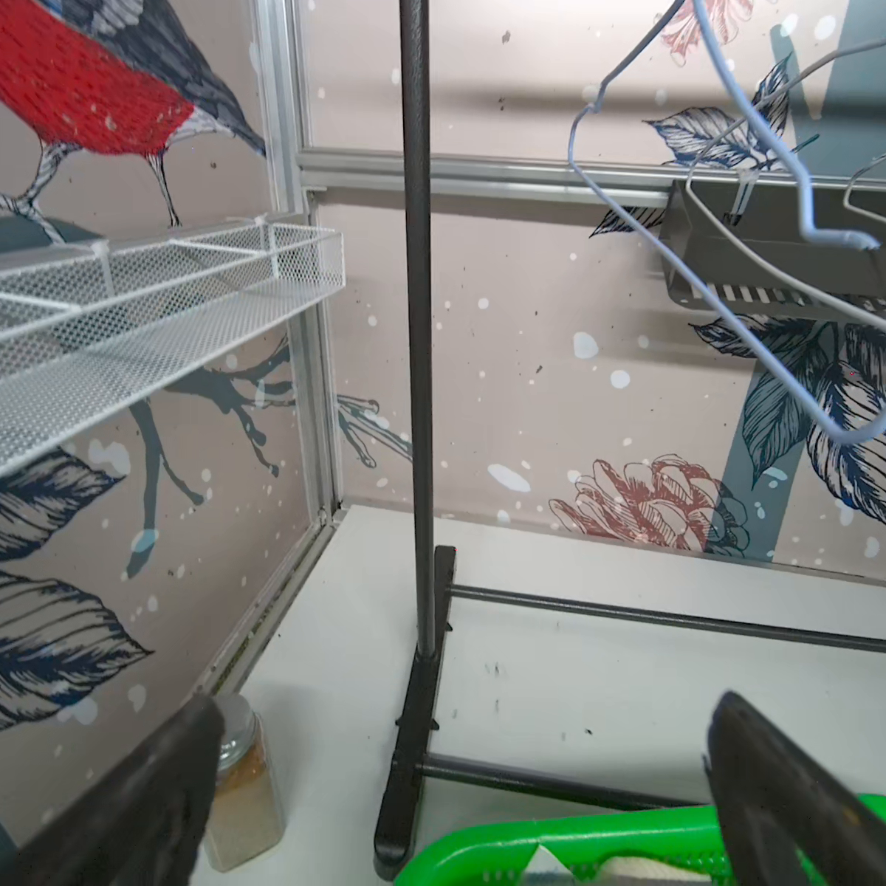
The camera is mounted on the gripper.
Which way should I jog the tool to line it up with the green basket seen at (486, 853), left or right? right
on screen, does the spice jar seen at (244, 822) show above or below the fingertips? below
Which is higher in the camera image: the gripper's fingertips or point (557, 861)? the gripper's fingertips
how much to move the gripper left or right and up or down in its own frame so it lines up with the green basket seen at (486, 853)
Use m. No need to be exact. right: 0.01 m and down: 0.24 m
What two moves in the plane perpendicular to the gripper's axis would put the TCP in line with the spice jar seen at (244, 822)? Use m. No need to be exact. left: 0.15 m and down: 0.28 m
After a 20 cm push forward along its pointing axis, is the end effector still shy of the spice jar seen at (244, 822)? no
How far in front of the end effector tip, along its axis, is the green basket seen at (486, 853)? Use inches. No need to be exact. 4 in
